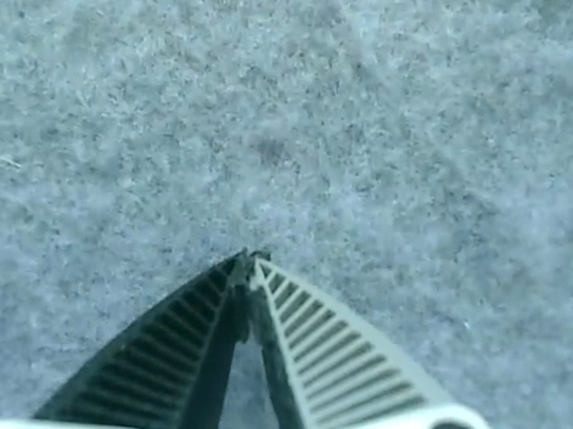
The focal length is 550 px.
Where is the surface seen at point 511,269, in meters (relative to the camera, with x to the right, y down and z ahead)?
(0.055, 0.013, 0.136)

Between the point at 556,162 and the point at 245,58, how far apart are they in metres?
0.082

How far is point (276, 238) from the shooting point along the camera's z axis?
5.39 inches

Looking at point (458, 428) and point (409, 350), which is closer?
point (458, 428)

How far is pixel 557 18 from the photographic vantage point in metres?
0.140

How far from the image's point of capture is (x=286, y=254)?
13.7 cm

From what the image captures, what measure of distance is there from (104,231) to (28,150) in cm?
2.9

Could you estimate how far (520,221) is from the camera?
0.137 metres

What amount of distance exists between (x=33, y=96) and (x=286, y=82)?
0.216 ft

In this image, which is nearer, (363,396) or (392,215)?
(363,396)

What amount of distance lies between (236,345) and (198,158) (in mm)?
47

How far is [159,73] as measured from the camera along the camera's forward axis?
0.458 feet

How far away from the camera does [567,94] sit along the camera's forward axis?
13.9cm

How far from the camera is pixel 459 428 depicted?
7.9 centimetres

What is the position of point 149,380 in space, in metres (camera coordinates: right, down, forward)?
(-0.023, 0.027, 0.091)

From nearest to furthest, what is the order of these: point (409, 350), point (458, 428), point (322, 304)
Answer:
point (458, 428) → point (322, 304) → point (409, 350)

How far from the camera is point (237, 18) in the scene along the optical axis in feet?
0.460

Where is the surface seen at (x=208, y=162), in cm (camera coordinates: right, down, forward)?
(-2.0, -1.3, 13.8)

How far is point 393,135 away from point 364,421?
0.252 ft

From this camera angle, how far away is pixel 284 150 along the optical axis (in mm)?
138

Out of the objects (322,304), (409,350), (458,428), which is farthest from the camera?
(409,350)

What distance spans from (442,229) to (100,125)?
0.090 m
